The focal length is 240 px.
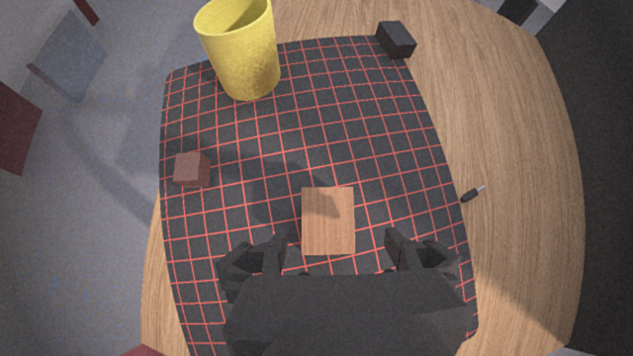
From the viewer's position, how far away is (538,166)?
0.26m

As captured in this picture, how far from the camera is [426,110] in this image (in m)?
0.27

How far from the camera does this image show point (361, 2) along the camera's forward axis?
32.1cm

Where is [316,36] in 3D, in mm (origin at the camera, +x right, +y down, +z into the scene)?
(1, -200, 292)

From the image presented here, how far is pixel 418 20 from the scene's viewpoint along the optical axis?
317 mm

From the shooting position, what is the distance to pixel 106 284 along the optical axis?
85.6 centimetres

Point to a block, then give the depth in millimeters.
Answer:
(327, 221), 183 millimeters

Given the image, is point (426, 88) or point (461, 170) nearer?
point (461, 170)

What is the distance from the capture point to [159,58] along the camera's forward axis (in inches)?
48.27

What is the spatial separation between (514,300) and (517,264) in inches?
1.98

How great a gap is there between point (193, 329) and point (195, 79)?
1.002 feet

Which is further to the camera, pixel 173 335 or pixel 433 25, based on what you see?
pixel 433 25

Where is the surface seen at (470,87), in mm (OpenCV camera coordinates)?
(231, -136, 284)

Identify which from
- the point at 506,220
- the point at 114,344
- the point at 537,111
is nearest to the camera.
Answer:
the point at 506,220

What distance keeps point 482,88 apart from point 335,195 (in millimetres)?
303

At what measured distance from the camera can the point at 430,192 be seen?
241 millimetres

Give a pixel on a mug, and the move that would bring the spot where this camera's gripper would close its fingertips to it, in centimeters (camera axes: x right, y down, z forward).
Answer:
(241, 47), offset (-7.9, -15.4, 2.9)

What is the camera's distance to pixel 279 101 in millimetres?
261

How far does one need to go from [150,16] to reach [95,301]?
7.318 feet

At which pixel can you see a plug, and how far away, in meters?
[471,194], 0.231 meters
